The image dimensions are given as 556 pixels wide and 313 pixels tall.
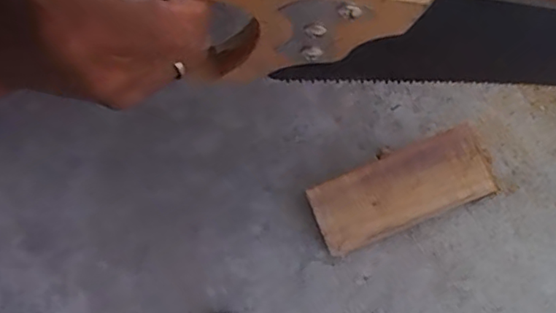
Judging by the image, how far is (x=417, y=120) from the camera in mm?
469

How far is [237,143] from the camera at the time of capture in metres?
0.515

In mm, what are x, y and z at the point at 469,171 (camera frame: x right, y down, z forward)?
(145, 11, 407)

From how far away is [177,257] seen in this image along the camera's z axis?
0.500m

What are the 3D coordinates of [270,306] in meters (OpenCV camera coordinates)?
(-0.003, 0.120, 0.463)

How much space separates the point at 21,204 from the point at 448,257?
0.365 meters

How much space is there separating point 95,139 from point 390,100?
0.262 metres

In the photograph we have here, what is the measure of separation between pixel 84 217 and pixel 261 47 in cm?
29.0

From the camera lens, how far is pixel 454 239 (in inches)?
17.01

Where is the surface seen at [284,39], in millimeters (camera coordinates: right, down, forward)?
(6, -60, 300)

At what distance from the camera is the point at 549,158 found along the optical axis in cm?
42.7

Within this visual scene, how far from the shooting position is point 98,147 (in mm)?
553

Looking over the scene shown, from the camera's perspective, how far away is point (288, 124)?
50.3 centimetres

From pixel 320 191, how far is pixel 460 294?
13.7cm

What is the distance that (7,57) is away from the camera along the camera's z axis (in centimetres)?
29.2

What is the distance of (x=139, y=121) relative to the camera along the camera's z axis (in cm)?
54.7

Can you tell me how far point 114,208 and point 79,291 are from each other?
0.236ft

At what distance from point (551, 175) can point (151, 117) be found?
1.152ft
